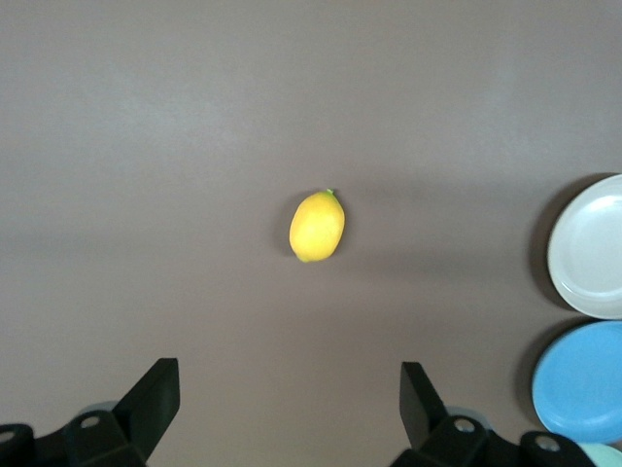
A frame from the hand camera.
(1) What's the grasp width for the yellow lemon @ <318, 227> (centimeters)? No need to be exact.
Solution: 6 centimeters
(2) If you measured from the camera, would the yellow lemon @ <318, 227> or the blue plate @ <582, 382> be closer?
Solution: The yellow lemon
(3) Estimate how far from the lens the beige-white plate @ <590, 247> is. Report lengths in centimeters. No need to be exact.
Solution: 50 centimeters
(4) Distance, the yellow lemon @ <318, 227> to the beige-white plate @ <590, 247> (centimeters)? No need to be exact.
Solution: 38 centimeters
